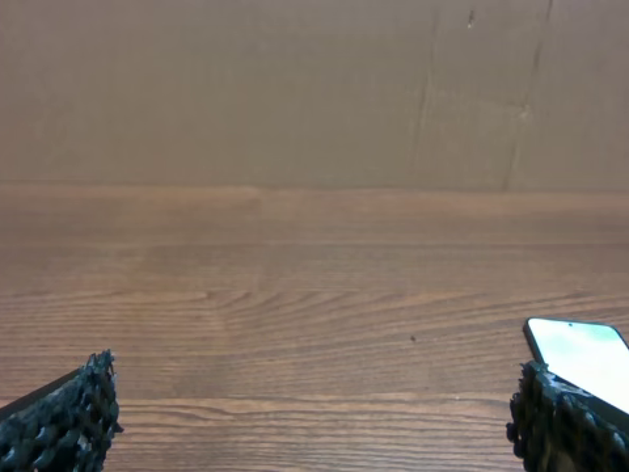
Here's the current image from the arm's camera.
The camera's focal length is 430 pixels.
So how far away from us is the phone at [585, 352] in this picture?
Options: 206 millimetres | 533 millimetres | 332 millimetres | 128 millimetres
332 millimetres
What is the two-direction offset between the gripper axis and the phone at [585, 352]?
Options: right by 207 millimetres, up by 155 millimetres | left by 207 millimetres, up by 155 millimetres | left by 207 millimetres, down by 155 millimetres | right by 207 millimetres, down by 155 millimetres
right by 207 millimetres, down by 155 millimetres
